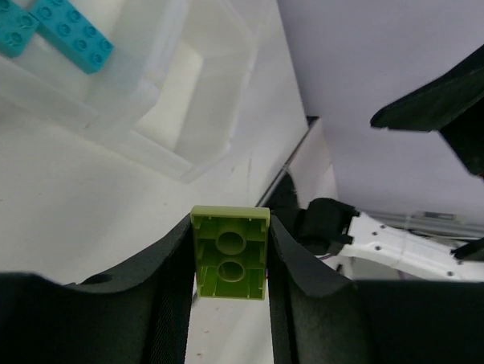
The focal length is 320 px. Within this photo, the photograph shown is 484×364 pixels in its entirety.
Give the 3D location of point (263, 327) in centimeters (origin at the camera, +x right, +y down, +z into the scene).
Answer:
(4.2, 27.9, 60.0)

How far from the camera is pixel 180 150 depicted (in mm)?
376

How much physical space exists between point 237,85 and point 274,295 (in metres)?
0.304

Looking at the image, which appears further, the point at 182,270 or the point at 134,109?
the point at 134,109

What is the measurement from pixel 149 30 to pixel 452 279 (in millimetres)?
485

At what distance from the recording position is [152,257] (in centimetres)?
9.2

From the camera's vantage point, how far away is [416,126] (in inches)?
7.57

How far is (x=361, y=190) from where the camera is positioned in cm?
81.7

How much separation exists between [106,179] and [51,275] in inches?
3.91

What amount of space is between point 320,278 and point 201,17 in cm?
33.4

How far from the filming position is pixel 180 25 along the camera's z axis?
27.9cm

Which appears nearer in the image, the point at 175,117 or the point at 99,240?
the point at 99,240

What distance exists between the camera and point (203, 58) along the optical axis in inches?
15.89

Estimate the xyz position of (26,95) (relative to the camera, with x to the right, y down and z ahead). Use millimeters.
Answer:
(-156, -63, 226)

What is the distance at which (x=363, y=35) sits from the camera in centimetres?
56.0

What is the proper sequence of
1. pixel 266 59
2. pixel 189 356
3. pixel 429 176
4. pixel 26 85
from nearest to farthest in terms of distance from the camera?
pixel 26 85 → pixel 189 356 → pixel 266 59 → pixel 429 176

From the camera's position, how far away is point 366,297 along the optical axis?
0.121ft
